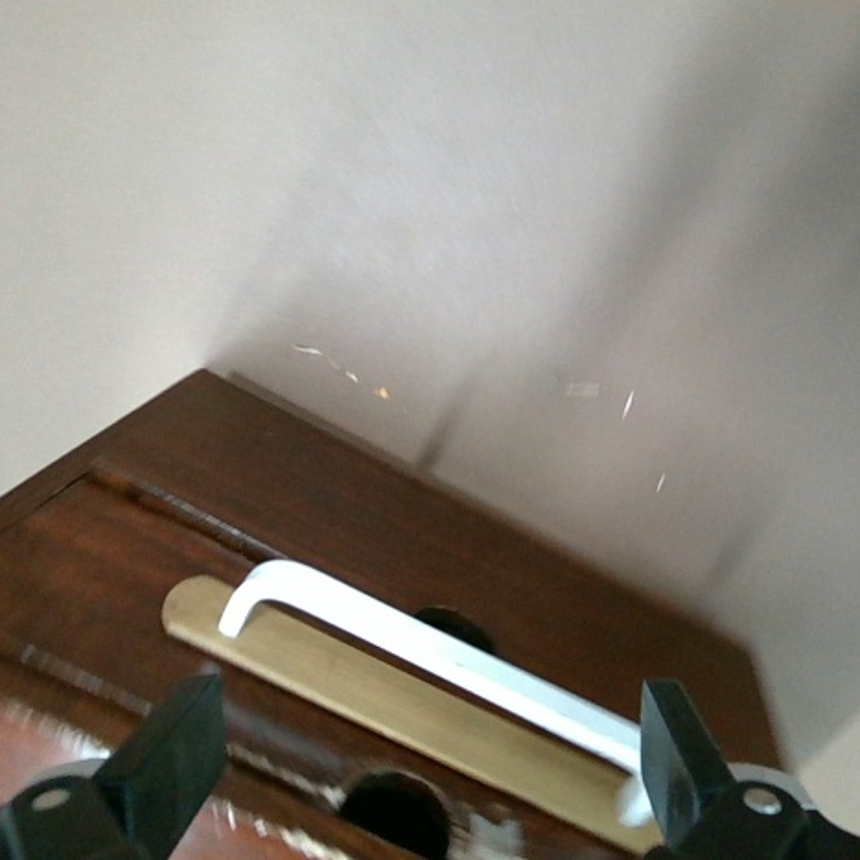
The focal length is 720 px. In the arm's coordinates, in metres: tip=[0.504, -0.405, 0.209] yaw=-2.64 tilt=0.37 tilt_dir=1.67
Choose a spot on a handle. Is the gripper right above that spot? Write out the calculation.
Handle: at (435, 650)
Going straight down, the gripper lands at: (522, 371)
Offset right in the image: about -0.013 m
Offset up in the image: about -0.038 m
Image right, in the arm's axes = (cos(yaw), sin(yaw)) = (cos(-2.64), sin(-2.64)) = (-0.877, -0.481)
Image up, in the arm's axes = (-sin(yaw), cos(yaw)) = (0.481, -0.877)
Move = offset right * image right + offset up * image up = -0.013 * (-0.877, -0.481) + (-0.038) * (0.481, -0.877) = (-0.007, 0.040) m
New position = tip + move = (0.504, -0.405) + (-0.007, 0.040) = (0.497, -0.365) m
Distance to move = sqrt((-0.007)^2 + 0.040^2) = 0.041 m
Lined up (within 0.02 m)? 0.041 >= 0.02, so no
